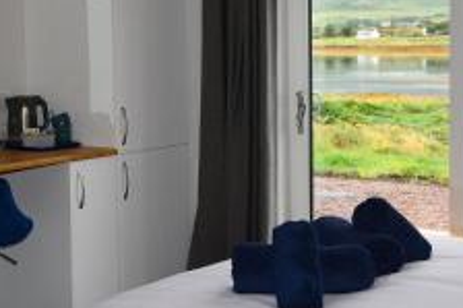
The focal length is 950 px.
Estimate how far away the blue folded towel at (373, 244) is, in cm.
285.5
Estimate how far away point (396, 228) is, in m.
3.01
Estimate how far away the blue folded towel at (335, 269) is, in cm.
262.7
